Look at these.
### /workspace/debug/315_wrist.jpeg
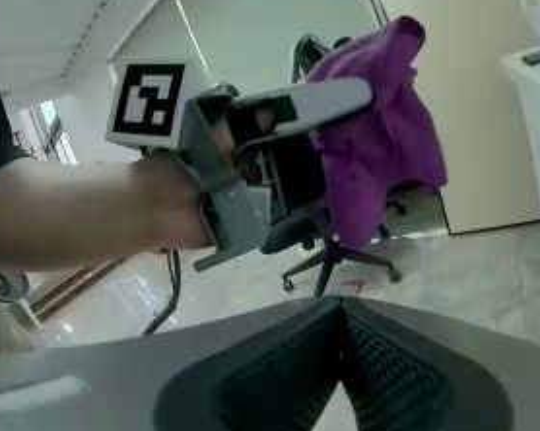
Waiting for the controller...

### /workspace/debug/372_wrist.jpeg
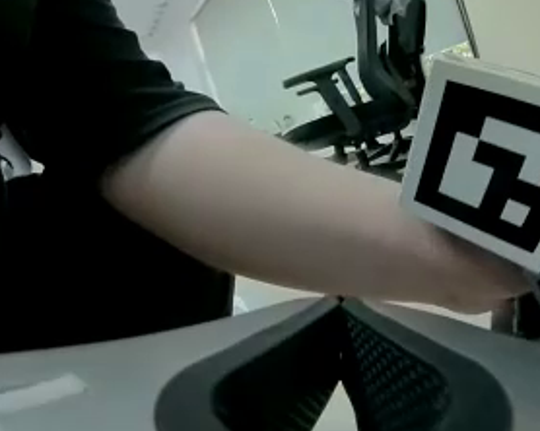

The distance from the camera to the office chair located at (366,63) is 100 centimeters.
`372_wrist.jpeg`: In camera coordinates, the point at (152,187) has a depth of 22 centimeters.
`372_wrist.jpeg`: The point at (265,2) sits 255 centimeters from the camera.
